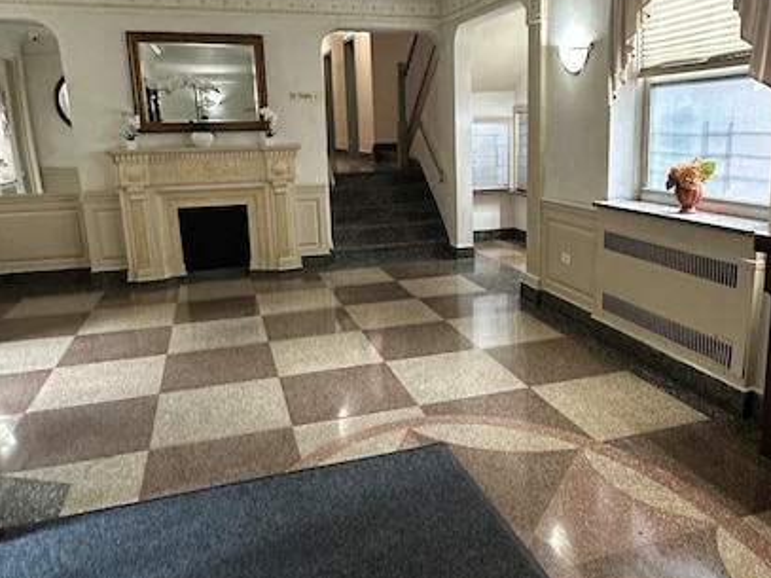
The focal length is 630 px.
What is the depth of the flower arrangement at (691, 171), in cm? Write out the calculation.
Edges: (667, 173), (714, 172)
Real span ≈ 27.5 cm
Apparent span = √((714 − 667)² + (173 − 172)²) = 47 px
Depth = focal length × real span / apparent span = 630 × 27.5 / 47 = 368.6 cm
